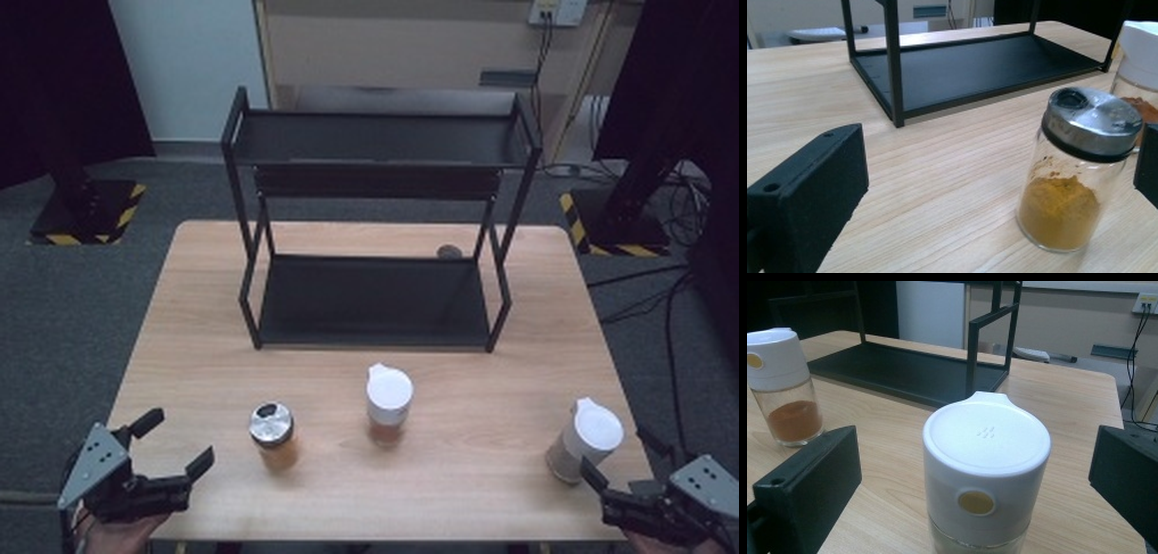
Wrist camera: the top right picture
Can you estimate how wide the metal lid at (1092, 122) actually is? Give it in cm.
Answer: 5.6 centimetres
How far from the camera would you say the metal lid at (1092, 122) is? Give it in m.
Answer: 0.176 metres
